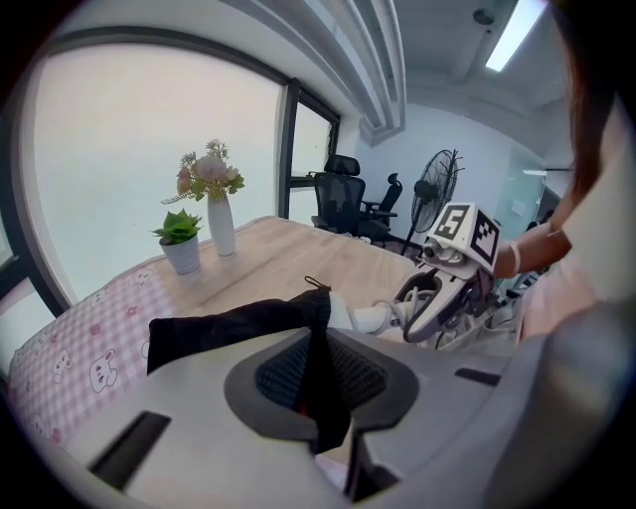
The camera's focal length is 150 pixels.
Point (x=271, y=286) and point (x=257, y=131) differ in depth, and the closer of them is point (x=271, y=286).
From the look of it, point (x=255, y=180) is 1071mm from the camera.
From where the picture was taken, point (x=418, y=265) is about 226mm away.
The range from the camera to point (x=267, y=296) is 328mm.
In camera coordinates, point (x=274, y=120) has a depth of 961mm.
The depth of point (x=394, y=241) is 2760mm.
